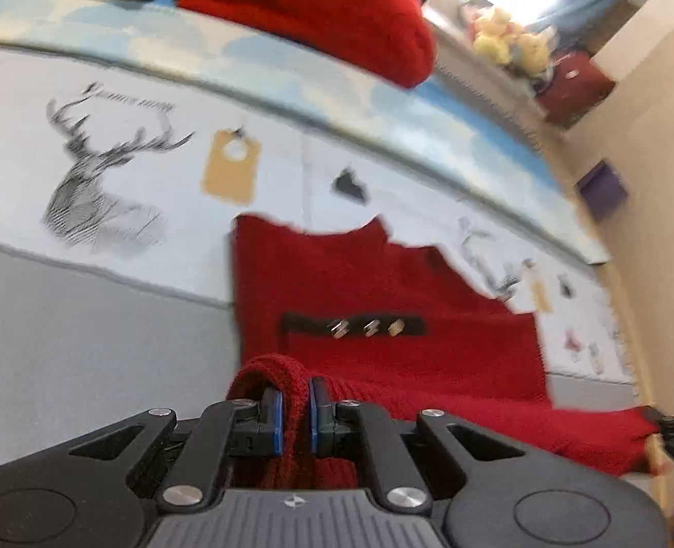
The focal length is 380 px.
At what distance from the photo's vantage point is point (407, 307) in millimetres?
400

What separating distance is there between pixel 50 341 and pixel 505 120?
1.504 metres

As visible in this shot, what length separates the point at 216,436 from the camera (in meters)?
0.079

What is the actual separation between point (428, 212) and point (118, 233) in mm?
449

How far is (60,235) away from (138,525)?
1.014 ft

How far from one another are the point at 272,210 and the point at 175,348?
19.4 cm

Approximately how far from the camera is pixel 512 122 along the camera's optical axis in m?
1.331

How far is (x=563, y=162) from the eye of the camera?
56.03 inches

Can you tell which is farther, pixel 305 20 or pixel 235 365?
pixel 305 20

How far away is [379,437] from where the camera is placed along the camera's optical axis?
0.083m

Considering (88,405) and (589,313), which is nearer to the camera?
(88,405)

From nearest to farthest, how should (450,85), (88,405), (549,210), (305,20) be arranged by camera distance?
(88,405)
(305,20)
(549,210)
(450,85)

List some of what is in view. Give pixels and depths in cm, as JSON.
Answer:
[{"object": "folded red knit", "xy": [308, 6], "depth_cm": 60.0}, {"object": "bedspread", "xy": [1, 196], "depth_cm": 24.2}, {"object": "red knitted garment", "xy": [385, 288], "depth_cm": 40.6}]

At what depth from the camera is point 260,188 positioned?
0.419 m

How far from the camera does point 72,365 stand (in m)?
0.222

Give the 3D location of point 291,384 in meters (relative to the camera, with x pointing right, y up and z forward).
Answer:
(-0.016, -0.039, 0.131)

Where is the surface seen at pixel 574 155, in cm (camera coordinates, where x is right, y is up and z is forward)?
(105.4, 52.3, 137.5)

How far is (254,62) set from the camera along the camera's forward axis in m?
0.562
